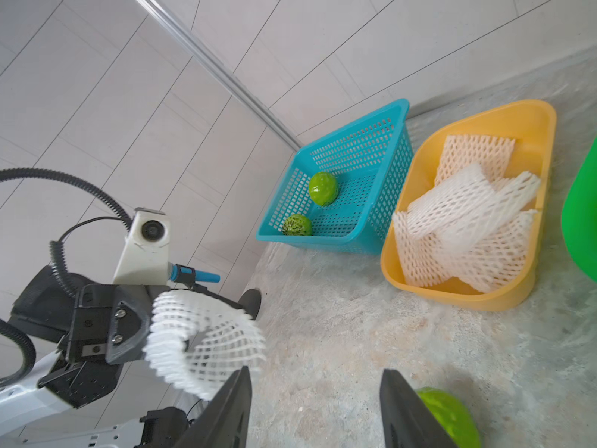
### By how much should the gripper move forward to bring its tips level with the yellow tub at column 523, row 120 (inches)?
11.0 in or so.

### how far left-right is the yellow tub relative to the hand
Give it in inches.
Close to 10.2 in to the right.

